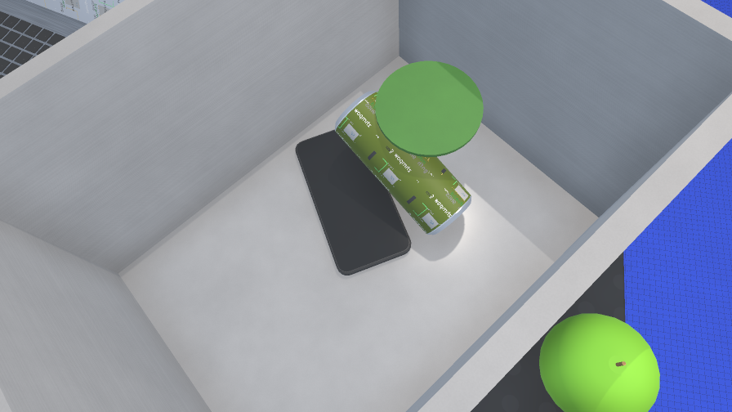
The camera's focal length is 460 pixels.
What is the depth value of the phone at pixel [351, 205]?
A. 318 millimetres B. 449 millimetres C. 894 millimetres D. 633 millimetres
Answer: B
Tell me the distance from the viewpoint to the spot at [685, 241].
A. 2248 millimetres B. 1145 millimetres
Answer: B
Distance from camera to the can at pixel [403, 169]: does it exceed 170 millimetres?
A. No B. Yes
Answer: B
How far does the spot at [356, 142] lie from the point of view of this shot?
A. 288 millimetres B. 404 millimetres
Answer: B
What's the depth to the coaster at pixel [429, 109]?
A. 390 millimetres B. 178 millimetres
Answer: A
The spot at [92, 350] and the spot at [249, 270]: how much farther off is the second one?
A. 146 millimetres B. 224 millimetres
Answer: A
For the log: distance between the spot at [356, 142] and the phone at pixel [351, 205]?
A. 71 millimetres B. 142 millimetres
Answer: A
